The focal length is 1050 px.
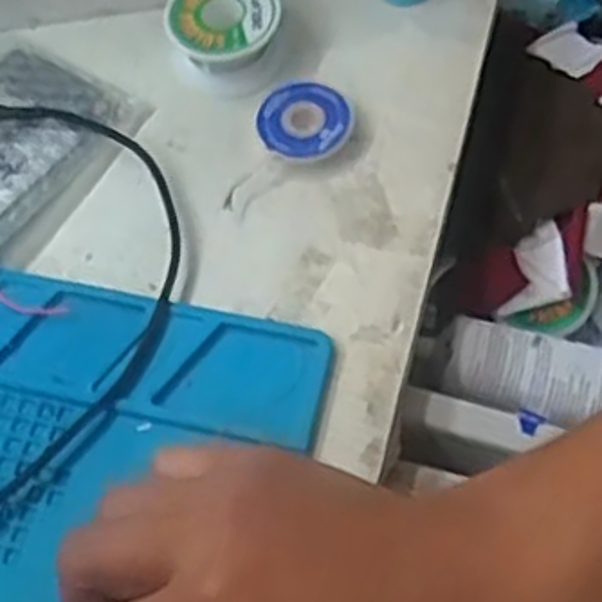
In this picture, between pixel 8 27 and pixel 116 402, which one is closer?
pixel 116 402

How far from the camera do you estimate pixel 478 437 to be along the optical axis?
1.420 ft

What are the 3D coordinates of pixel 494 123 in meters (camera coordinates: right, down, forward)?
(0.094, -0.087, 0.512)

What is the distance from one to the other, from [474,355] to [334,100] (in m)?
0.129

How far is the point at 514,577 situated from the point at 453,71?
9.56 inches

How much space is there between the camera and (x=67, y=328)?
1.414 feet

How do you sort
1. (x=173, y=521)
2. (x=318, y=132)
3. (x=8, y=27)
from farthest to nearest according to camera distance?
(x=8, y=27) > (x=318, y=132) > (x=173, y=521)

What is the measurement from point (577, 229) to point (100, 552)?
27.5cm

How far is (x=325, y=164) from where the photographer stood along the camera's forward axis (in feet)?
1.522

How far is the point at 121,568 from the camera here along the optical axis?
333 millimetres

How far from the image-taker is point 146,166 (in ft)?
1.512

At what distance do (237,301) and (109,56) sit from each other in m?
0.148

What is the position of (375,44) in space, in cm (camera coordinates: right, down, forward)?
(3.5, -12.2, 49.2)

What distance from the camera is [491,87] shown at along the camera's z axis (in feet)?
1.725

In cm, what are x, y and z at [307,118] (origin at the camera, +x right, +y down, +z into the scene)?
(0.3, -8.2, 46.5)

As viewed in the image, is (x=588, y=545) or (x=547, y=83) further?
(x=547, y=83)

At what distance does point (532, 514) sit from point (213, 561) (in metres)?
0.105

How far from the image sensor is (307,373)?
0.413 meters

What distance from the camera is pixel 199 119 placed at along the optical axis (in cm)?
47.5

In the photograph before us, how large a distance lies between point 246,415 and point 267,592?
4.16 inches

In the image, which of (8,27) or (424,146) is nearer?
(424,146)

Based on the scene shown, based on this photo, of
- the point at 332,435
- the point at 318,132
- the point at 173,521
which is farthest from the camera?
the point at 318,132

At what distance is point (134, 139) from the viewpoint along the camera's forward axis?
47.6 cm
